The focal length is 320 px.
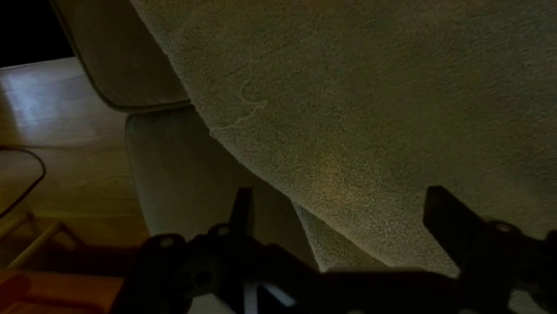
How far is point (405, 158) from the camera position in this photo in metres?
0.218

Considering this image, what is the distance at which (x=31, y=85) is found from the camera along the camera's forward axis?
3.611 ft

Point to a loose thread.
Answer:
[261, 104]

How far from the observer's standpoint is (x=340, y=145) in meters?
0.229

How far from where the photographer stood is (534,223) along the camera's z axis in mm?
207

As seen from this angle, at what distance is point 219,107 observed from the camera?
9.76 inches

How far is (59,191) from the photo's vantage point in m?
1.253

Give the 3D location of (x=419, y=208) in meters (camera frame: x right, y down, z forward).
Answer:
(0.097, 0.035, 0.223)

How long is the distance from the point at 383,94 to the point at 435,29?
0.156ft

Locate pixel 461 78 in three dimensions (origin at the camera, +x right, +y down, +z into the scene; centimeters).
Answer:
(11.1, -5.0, 19.7)

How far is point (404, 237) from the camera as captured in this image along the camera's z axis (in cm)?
23.0

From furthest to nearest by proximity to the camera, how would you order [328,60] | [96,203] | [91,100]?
[96,203], [91,100], [328,60]

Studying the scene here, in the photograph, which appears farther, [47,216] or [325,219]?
[47,216]

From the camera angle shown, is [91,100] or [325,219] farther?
[91,100]

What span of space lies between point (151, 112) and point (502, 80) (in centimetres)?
31.0

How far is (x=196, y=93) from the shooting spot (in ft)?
0.822

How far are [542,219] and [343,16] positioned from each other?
0.181m

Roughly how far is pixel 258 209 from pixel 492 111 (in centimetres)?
21.6
